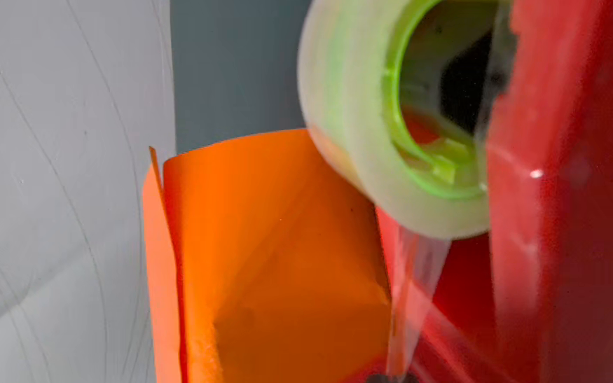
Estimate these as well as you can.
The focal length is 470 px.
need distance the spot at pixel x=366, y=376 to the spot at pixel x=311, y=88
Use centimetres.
7.3 cm

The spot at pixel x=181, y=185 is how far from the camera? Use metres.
0.200 m

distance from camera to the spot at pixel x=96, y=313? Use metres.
0.745 m

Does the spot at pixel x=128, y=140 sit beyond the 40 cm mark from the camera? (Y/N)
Y

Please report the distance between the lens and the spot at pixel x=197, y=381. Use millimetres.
187 mm

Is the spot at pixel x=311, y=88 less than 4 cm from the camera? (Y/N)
N

